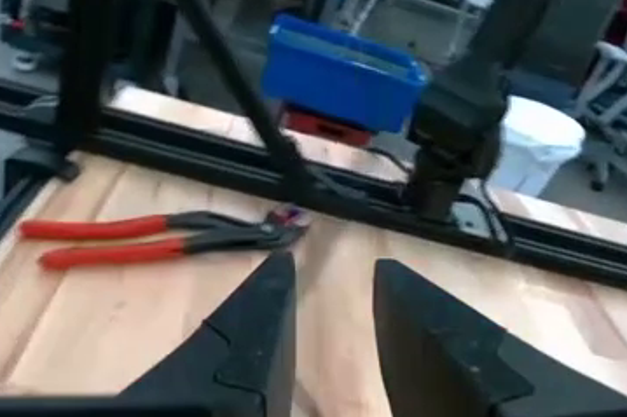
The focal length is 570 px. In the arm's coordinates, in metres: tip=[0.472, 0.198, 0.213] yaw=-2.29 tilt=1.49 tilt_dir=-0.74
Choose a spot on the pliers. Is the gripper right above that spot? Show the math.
Pliers: at (159, 224)
Going straight down, the gripper lands: below the image
Error right in the image ≈ -0.072 m
Error up in the image ≈ 0.308 m
Image right, in the arm's axes = (cos(yaw), sin(yaw)) = (cos(-2.29), sin(-2.29)) = (-0.659, -0.752)
Image up, in the arm's axes = (-sin(yaw), cos(yaw)) = (0.752, -0.659)
Move = error right × image right + error up × image up = -0.072 × (-0.659, -0.752) + 0.308 × (0.752, -0.659) = (0.279, -0.149) m
Target = tip + move = (0.472, 0.198) + (0.279, -0.149) = (0.751, 0.049) m
Length of the move = √(0.279² + (-0.149)²) = 0.316 m
Lined up (within 0.02 m)? 0.316 ≥ 0.02, so no
